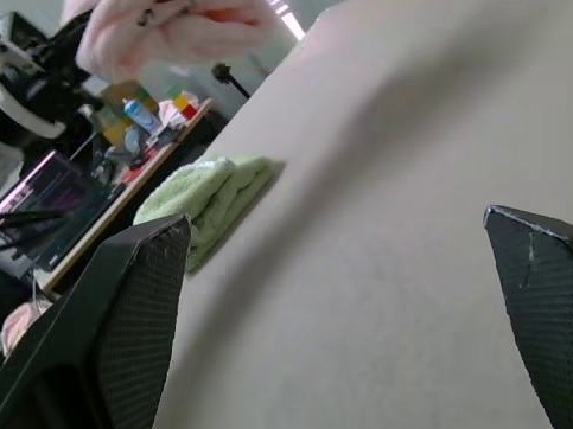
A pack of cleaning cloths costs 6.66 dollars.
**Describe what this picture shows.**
A pale tabletop seen between two dark gripper jaws, with a folded green cloth on it, a pink cloth above, and a cluttered desk in the background.

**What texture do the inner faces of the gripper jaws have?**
They are covered in fine ridges.

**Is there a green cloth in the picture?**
Yes, there is a light green cloth on the pale surface.

**Which of these two is further from the camera: the point at column 384, row 77, the towel located at column 165, row 4? Answer in a sentence.**
That's the point at column 384, row 77.

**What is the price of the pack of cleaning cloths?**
6.66 dollars

**I need to know which is nearer the camera, the point at column 12, row 122 or the point at column 81, row 302. Answer in a sentence.**
The point at column 81, row 302 sits closer.

